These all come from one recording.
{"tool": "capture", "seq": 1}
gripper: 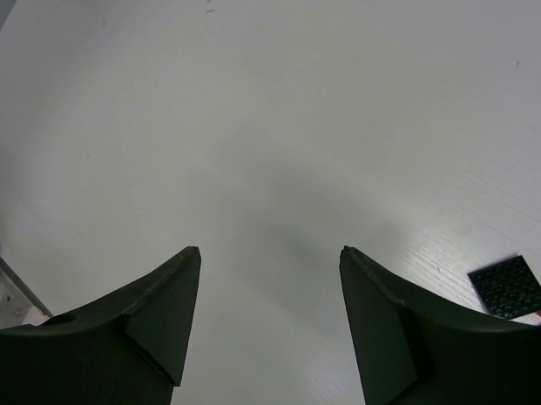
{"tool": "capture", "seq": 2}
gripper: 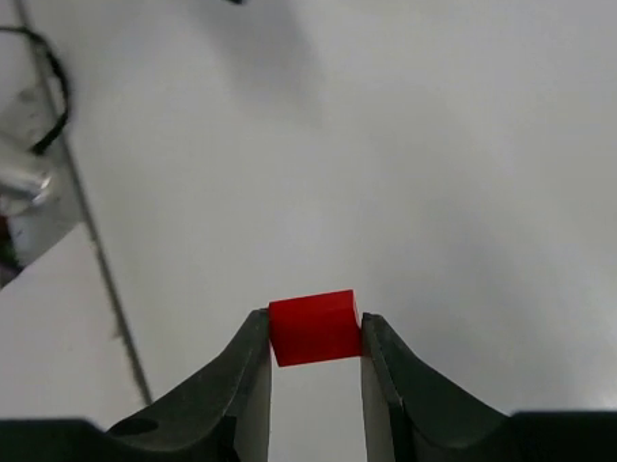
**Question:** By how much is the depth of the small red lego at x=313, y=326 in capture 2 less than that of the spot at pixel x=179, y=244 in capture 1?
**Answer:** 28.4 cm

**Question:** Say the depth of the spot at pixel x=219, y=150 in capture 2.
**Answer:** approx. 47.7 cm

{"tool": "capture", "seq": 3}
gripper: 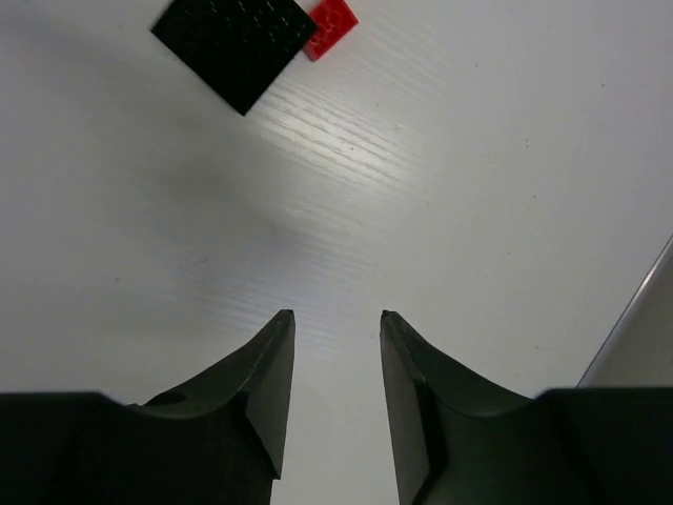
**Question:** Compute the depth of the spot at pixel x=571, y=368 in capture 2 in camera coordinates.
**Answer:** approx. 31.0 cm

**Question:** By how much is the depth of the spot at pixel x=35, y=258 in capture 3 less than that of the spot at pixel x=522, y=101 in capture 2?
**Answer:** 18.2 cm

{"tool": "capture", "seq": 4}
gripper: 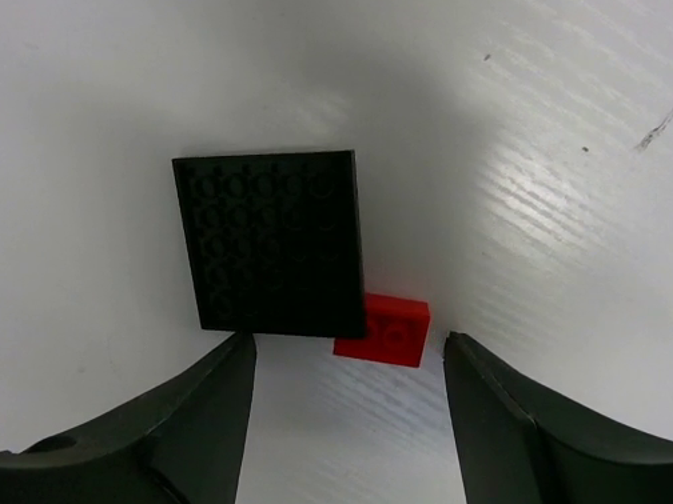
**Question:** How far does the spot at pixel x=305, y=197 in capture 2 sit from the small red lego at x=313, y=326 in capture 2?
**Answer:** approx. 29.1 cm

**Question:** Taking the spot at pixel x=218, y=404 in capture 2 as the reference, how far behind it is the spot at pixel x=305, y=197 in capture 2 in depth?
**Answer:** approx. 34.1 cm

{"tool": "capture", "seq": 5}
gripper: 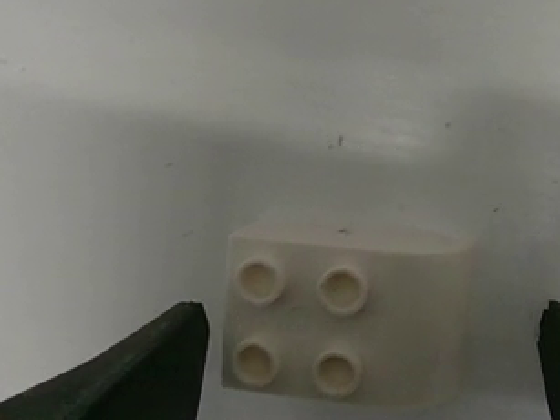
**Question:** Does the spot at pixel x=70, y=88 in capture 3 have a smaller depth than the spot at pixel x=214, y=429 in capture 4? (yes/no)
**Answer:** no

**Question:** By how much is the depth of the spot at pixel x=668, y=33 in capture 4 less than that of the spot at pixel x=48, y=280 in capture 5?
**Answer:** 5.4 cm

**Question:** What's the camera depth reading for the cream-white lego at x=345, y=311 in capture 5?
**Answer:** approx. 13.3 cm

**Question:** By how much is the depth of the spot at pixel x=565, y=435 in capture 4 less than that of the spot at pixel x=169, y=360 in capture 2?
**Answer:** 37.4 cm

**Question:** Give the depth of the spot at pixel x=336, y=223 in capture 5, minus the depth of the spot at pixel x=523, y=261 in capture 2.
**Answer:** -18.4 cm

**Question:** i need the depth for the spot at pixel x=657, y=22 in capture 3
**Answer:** approx. 21.6 cm

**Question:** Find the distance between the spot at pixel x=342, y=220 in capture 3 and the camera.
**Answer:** approx. 21.1 cm

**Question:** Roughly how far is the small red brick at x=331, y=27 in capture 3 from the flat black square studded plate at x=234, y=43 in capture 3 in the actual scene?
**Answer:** approx. 4.1 cm

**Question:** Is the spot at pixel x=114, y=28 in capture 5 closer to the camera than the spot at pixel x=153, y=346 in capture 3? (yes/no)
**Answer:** yes

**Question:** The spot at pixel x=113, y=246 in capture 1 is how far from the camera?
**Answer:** approx. 45.5 cm

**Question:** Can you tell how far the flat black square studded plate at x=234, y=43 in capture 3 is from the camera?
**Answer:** approx. 16.9 cm

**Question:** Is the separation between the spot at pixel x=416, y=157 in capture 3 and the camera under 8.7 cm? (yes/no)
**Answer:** no

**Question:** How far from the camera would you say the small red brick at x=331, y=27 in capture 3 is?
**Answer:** approx. 17.2 cm

